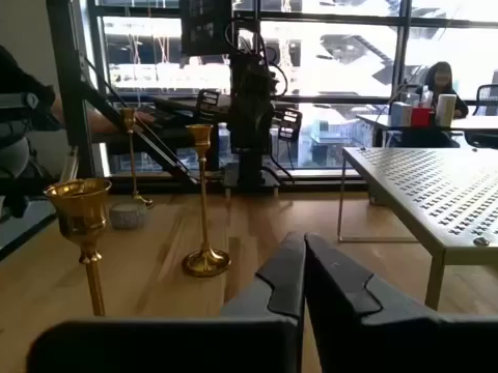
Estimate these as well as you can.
Report the horizontal and vertical correction that brings the gripper in line with the tall gold holder @ [205, 263].
[A] 0.11 meters left, 0.20 meters up
[B] 0.11 meters right, 0.20 meters down
[C] 0.11 meters right, 0.20 meters up
[D] 0.11 meters left, 0.20 meters down
D
how far in front of the tool tip is the tall gold holder @ [205, 263], along the approach
[A] 0.30 meters
[B] 0.59 meters
A
